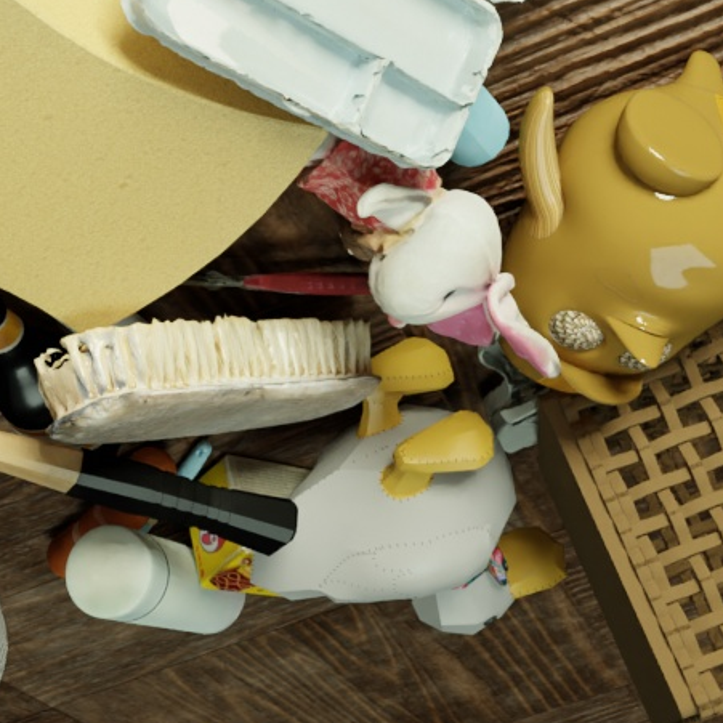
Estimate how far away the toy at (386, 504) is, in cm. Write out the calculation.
Edges: (398, 342), (545, 590)
Actual size across the line of sight ≈ 20.8 cm
Size in the image = √((545 - 398)² + (590 - 342)²) = 288 px
Focal length ≈ 1470 px
Distance from the camera = focal length · actual size / size in the image = 1470 · 20.8 / 288 = 106.2 cm
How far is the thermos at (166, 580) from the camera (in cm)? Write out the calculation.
Edges: (66, 564), (246, 600)
Actual size across the line of sight ≈ 14.0 cm
Size in the image = √((246 - 66)² + (600 - 564)²) = 184 px
Distance from the camera = focal length · actual size / size in the image = 1470 · 14.0 / 184 = 111.8 cm
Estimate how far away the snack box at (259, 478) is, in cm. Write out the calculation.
Edges: (256, 459), (233, 592)
Actual size across the line of sight ≈ 10.3 cm
Size in the image = √((256 - 233)² + (592 - 459)²) = 135 px
Distance from the camera = focal length · actual size / size in the image = 1470 · 10.3 / 135 = 112.2 cm
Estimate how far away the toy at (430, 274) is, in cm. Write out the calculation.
Edges: (330, 148), (559, 374)
Actual size across the line of sight ≈ 17.6 cm
Size in the image = √((559 - 330)² + (374 - 148)²) = 322 px
Distance from the camera = focal length · actual size / size in the image = 1470 · 17.6 / 322 = 80.3 cm
